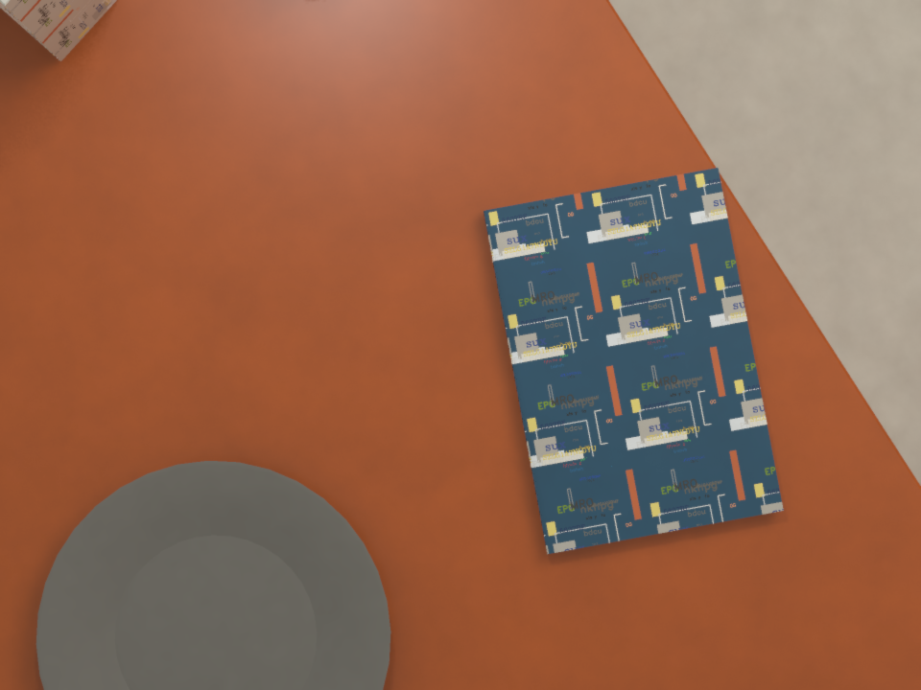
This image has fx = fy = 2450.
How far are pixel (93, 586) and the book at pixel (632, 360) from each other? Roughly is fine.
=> about 0.4 meters
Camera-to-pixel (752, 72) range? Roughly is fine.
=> about 2.5 meters
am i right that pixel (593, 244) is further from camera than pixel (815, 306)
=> no
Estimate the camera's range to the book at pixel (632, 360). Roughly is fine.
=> about 1.7 meters
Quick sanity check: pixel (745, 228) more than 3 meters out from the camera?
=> no
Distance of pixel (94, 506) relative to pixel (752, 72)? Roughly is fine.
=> about 1.0 meters
